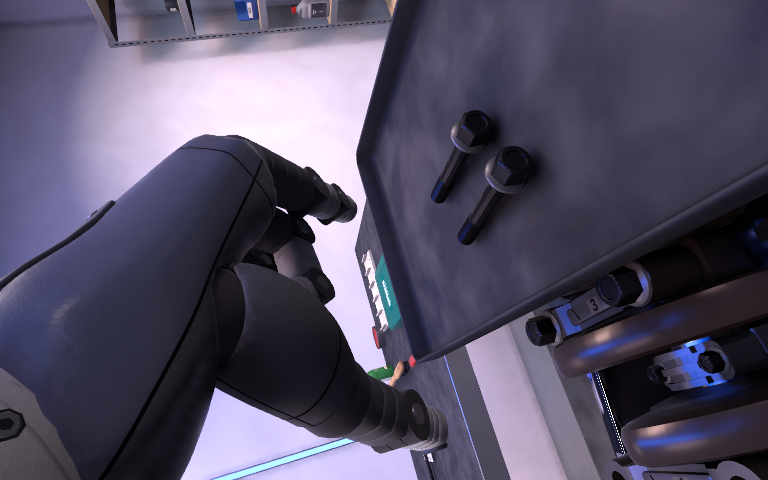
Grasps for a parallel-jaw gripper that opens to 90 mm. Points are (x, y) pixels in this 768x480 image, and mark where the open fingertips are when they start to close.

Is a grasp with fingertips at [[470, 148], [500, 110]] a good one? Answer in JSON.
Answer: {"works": true}

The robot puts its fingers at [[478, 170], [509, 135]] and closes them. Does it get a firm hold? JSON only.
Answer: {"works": false, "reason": "slips"}

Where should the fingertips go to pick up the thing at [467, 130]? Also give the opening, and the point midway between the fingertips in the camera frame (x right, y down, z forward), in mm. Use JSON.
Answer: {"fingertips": [[468, 104], [497, 160]], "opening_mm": 38, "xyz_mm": [49, -53, 222]}

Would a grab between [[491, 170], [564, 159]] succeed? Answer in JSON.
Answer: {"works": false, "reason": "blocked"}

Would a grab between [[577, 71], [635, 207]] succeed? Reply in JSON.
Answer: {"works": false, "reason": "misses"}

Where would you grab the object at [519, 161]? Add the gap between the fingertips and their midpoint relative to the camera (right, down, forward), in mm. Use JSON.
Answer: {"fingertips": [[503, 115], [537, 227]], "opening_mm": 53, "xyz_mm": [60, -31, 199]}

